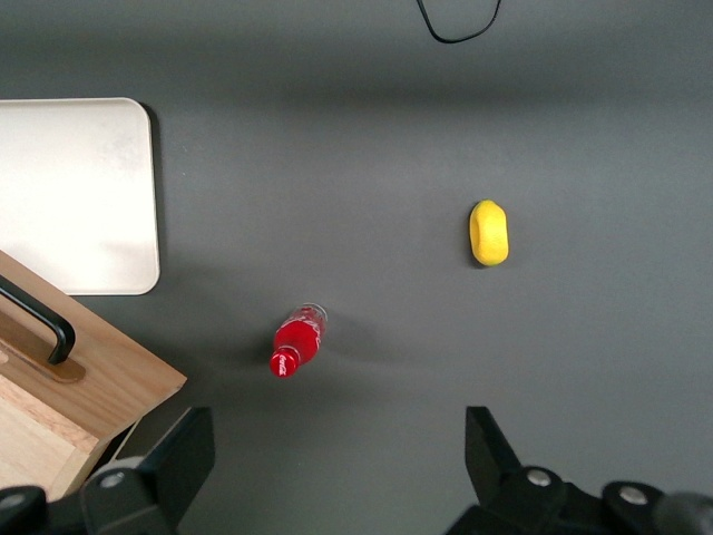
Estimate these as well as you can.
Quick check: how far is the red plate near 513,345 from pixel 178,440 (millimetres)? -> No red plate in view
When you look at this photo, can you tell me which of the two, pixel 355,504 or the handle, is positioned farther away from the camera that took it? -> pixel 355,504
The lemon: less than 700 mm from camera? -> Yes
